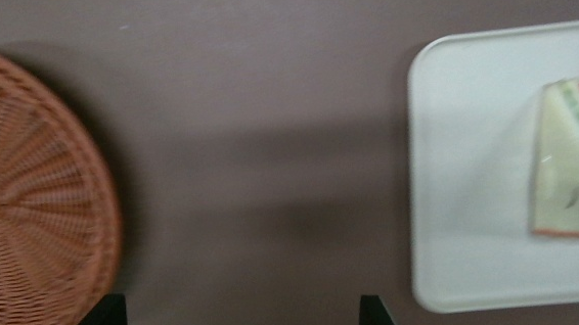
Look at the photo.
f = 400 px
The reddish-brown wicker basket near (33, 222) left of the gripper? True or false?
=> True.
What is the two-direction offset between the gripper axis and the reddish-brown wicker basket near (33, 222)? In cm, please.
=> Left: 21.9 cm, down: 2.9 cm.
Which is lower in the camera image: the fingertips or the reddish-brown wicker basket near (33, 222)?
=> The fingertips.
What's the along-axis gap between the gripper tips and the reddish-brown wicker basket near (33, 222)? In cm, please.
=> Roughly 21.3 cm.
